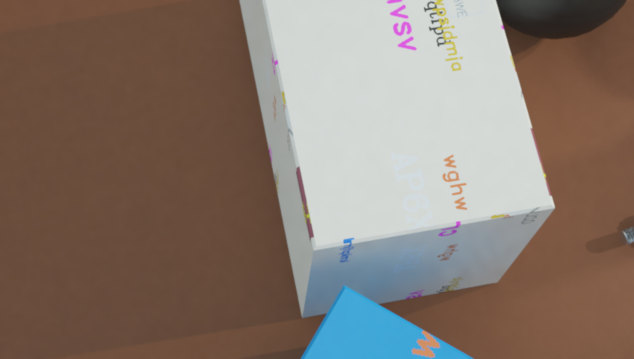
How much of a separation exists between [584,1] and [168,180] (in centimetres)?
14.7

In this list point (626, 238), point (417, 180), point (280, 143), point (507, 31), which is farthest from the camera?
point (507, 31)

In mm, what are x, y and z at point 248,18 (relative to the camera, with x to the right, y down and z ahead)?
(-23, -53, 367)

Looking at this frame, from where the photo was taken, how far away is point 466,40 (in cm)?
30.7

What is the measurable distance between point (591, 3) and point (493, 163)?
0.09 meters

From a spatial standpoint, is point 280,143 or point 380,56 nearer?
point 380,56

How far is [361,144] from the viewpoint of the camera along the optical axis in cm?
29.5

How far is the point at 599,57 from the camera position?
1.291ft

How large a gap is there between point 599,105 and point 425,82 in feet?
0.36

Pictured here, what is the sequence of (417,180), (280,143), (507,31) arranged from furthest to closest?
(507,31) → (280,143) → (417,180)

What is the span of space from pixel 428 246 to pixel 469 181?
23 mm

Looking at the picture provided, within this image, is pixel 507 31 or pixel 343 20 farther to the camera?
pixel 507 31

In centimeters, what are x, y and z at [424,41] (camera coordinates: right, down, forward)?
(3.0, -3.8, 30.7)

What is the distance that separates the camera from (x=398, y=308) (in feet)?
1.17

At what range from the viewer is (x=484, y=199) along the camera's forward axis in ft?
0.96

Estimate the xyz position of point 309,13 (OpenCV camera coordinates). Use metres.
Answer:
(-0.002, -0.046, 0.308)

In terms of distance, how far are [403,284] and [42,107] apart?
0.14 m

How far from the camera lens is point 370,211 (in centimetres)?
28.8

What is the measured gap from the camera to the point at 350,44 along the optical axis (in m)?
0.30

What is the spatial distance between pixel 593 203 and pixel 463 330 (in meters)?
0.06

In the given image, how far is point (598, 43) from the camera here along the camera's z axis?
395 millimetres

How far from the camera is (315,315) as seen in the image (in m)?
0.35
